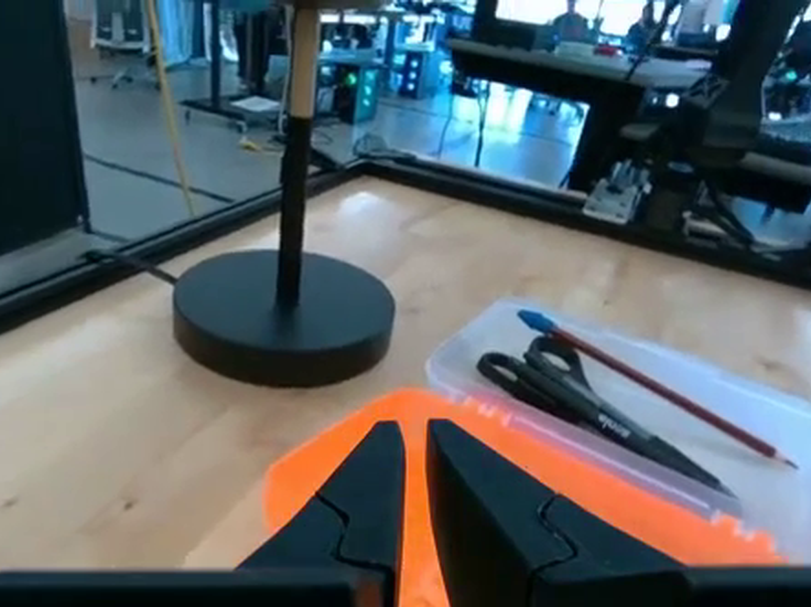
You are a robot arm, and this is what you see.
In this picture, the brown pencil near 672,395 is left of the gripper or right? Right, judging by the image.
how far ahead of the gripper tips is the brown pencil near 672,395 along its axis
Use cm. Estimated 23.2 cm.
